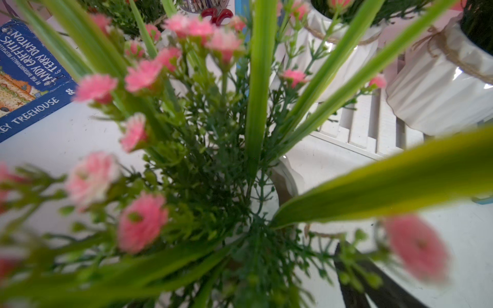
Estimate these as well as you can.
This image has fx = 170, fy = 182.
Alignment to the white pot @ <440, 99>, two components please: lateral and vertical. Answer in cm. Answer: Right 19.5 centimetres / up 5.3 centimetres.
Moving forward 6.7 centimetres along where it's aimed, does the hand stay short of the white pot @ <440, 99>? Write 1 for yes and 0 for no. Answer: 1
